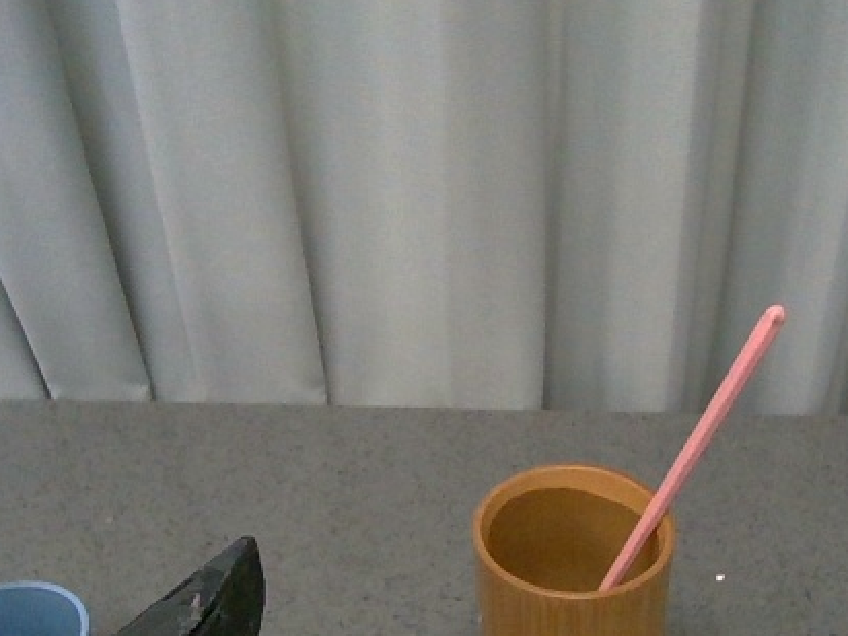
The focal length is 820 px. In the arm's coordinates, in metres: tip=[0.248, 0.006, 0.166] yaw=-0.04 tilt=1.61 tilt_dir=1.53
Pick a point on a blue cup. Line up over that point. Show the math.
Blue cup: at (38, 622)
Where the gripper would land: below the picture
Offset right in the picture ≈ -0.214 m
Offset up in the picture ≈ 0.175 m
Picture right, in the arm's axes = (cos(yaw), sin(yaw)) = (cos(-0.04), sin(-0.04)) = (0.999, -0.040)
Picture up, in the arm's axes = (-sin(yaw), cos(yaw)) = (0.040, 0.999)
Move = offset right * picture right + offset up * picture up = -0.214 * (0.999, -0.040) + 0.175 * (0.040, 0.999) = (-0.207, 0.183) m
New position = tip + move = (0.248, 0.006) + (-0.207, 0.183) = (0.041, 0.189) m
Distance to move = sqrt((-0.207)^2 + 0.183^2) = 0.276 m
Lined up to begin with (within 0.02 m)? 0.276 >= 0.02, so no
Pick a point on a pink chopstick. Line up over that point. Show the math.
Pink chopstick: at (748, 361)
Where the gripper would land: below the picture
Offset right in the picture ≈ 0.071 m
Offset up in the picture ≈ 0.177 m
Picture right, in the arm's axes = (cos(yaw), sin(yaw)) = (cos(-0.04), sin(-0.04)) = (0.999, -0.040)
Picture up, in the arm's axes = (-sin(yaw), cos(yaw)) = (0.040, 0.999)
Move = offset right * picture right + offset up * picture up = 0.071 * (0.999, -0.040) + 0.177 * (0.040, 0.999) = (0.078, 0.174) m
New position = tip + move = (0.248, 0.006) + (0.078, 0.174) = (0.326, 0.180) m
Distance to move = sqrt(0.078^2 + 0.174^2) = 0.191 m
Lined up to begin with (within 0.02 m)? 0.191 >= 0.02, so no
